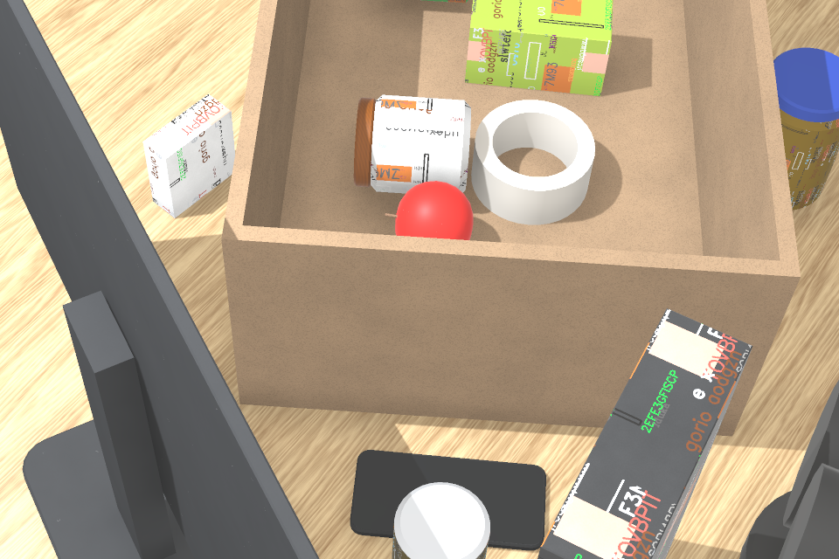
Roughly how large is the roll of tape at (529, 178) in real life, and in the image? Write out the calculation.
Actual span: about 11.6 cm
Opposite edges: (522, 222), (542, 100)
Apparent span = sqrt((542 - 522)^2 + (222 - 100)^2) = 124 px
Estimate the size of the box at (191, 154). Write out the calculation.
Actual span: about 9.0 cm
Opposite edges: (150, 186), (232, 123)
Apparent span = sqrt((232 - 150)^2 + (186 - 123)^2) = 103 px
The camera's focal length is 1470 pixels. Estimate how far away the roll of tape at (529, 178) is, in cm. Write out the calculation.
Distance from the camera = focal length * actual span / apparent span = 1470 * 11.6 / 124 = 137.5 cm
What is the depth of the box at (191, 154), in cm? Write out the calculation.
Distance from the camera = focal length * actual span / apparent span = 1470 * 9.0 / 103 = 128.4 cm
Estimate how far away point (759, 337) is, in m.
1.072
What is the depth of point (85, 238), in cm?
89.2
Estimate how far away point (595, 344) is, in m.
1.090
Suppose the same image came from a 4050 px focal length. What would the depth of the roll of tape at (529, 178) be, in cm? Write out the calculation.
Distance from the camera = focal length * actual span / apparent span = 4050 * 11.6 / 124 = 378.9 cm
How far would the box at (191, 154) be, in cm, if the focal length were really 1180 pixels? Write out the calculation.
Distance from the camera = focal length * actual span / apparent span = 1180 * 9.0 / 103 = 103.1 cm
